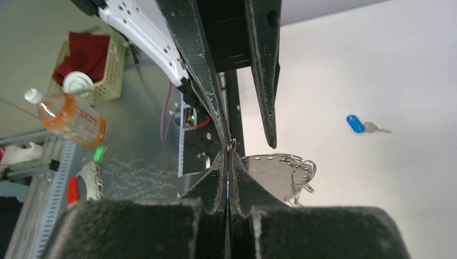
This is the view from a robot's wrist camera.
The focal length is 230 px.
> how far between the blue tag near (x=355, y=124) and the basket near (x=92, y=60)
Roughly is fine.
Approx. 807 millimeters.
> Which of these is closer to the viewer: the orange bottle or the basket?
The orange bottle.
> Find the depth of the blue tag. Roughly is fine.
Approx. 504 millimeters.
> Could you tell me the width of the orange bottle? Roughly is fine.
Approx. 101 millimeters.
